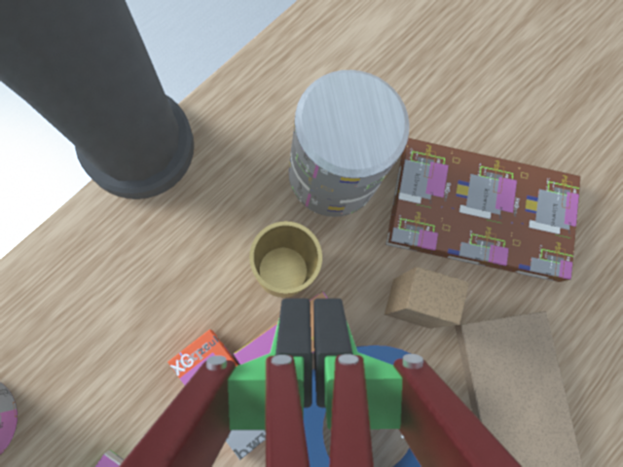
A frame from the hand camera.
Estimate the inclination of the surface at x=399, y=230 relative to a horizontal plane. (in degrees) approximately 0 degrees
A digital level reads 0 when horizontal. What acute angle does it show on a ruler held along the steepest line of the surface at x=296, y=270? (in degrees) approximately 0 degrees
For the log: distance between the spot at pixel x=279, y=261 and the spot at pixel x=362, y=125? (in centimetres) approximately 14 cm
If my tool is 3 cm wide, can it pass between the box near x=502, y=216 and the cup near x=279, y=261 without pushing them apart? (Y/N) Y
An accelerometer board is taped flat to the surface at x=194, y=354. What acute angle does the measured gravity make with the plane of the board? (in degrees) approximately 90 degrees
